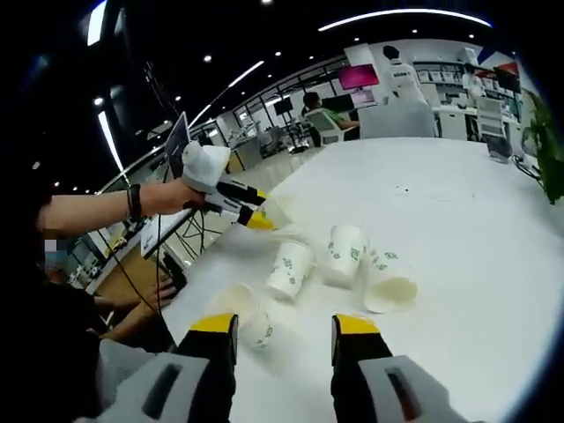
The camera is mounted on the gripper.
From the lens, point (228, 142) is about 493.0 centimeters away.
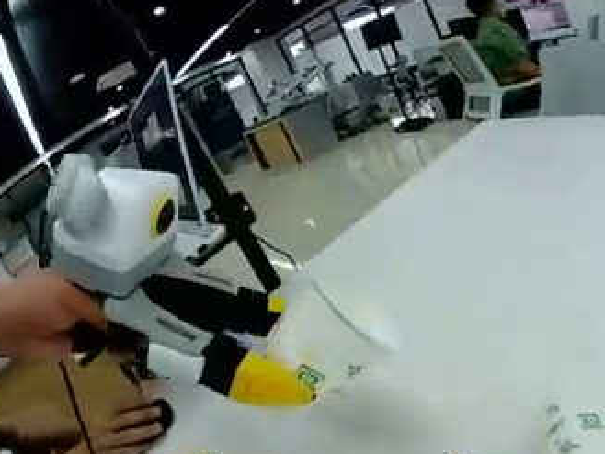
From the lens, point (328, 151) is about 496.3 centimeters away.
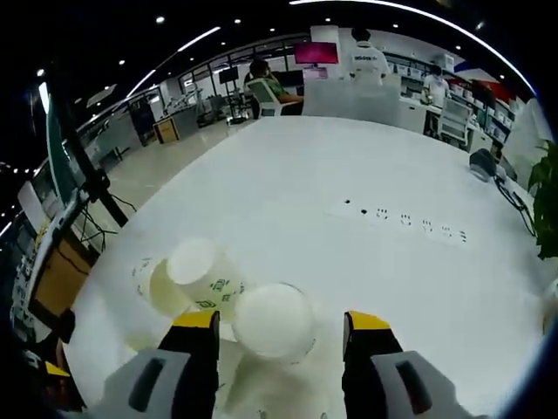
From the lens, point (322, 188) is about 32.3 centimeters away.
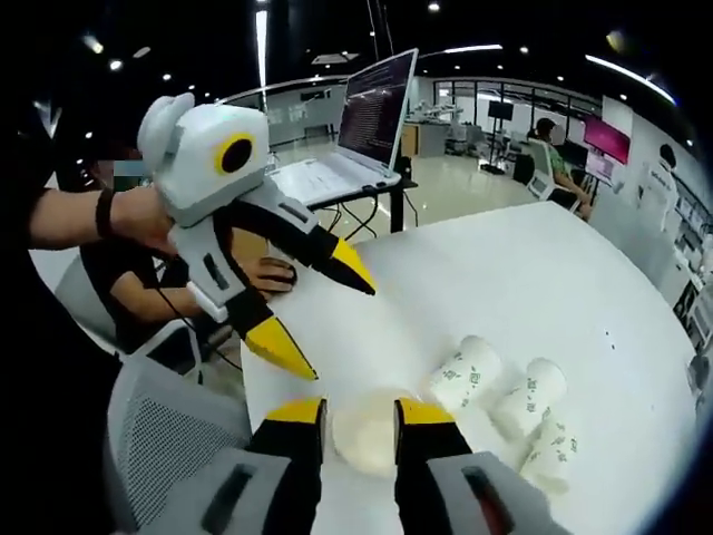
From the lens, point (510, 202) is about 231.5 centimeters away.
